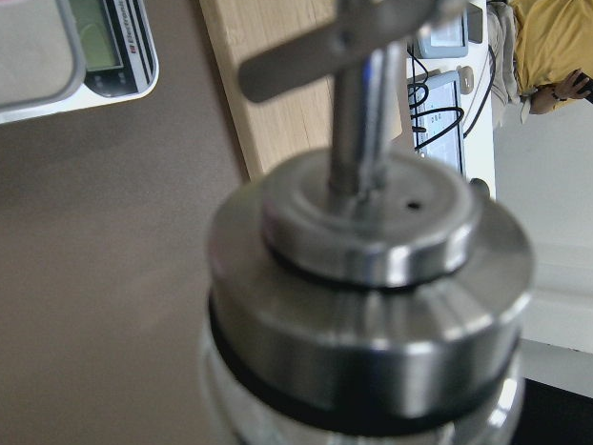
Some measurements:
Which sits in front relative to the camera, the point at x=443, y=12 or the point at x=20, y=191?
The point at x=443, y=12 is the nearer one.
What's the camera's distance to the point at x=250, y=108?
Its depth is about 32.8 centimeters.
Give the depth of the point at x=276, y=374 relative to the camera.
Depth: 15.5 centimeters.
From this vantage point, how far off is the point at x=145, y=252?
The camera is 28.8 centimeters from the point at x=145, y=252.
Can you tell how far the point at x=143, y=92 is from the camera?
25.4 centimeters from the camera.
